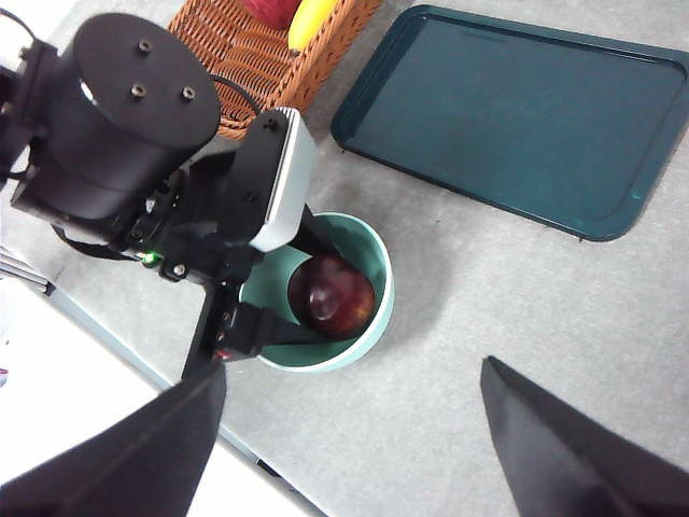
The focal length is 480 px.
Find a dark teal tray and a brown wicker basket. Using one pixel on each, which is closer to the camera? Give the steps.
Dark teal tray: pixel (553, 126), depth ≈ 37.9 cm
Brown wicker basket: pixel (242, 51), depth ≈ 53.2 cm
Depths: 37.9 < 53.2
Answer: dark teal tray
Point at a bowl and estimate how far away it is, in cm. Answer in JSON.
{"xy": [357, 241], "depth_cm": 35.9}
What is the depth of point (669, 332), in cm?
30.4
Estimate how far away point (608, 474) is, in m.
0.072
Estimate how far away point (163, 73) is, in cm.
19.1
